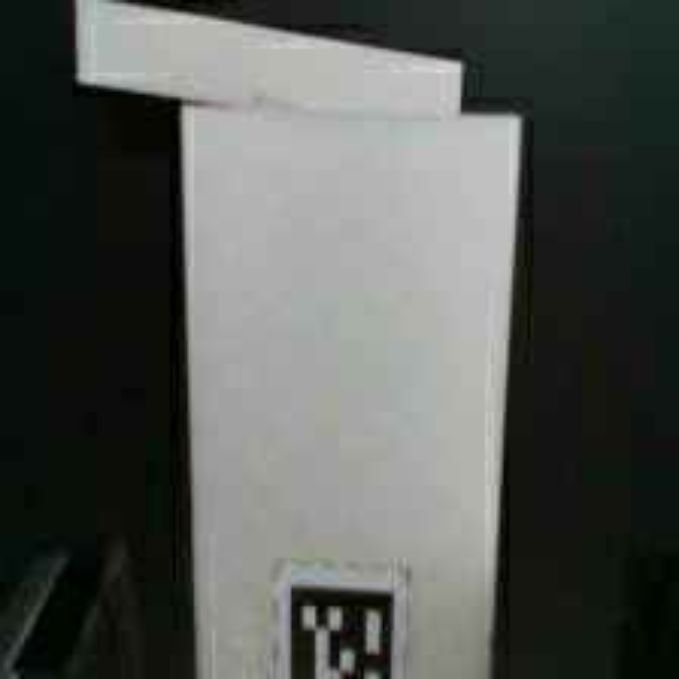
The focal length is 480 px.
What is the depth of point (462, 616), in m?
0.09
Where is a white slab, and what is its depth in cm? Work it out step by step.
Pixel: (131, 46)
Endpoints: (77, 39), (459, 102)
Size in pixels = √((459 - 77)² + (102 - 39)²) = 387 px
Physical size ≈ 17.0 cm
Depth = focal length × physical size / size in pixels = 480 × 17.0 / 387 = 21.1 cm
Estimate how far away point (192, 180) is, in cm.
8.2
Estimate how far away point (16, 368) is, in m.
0.25
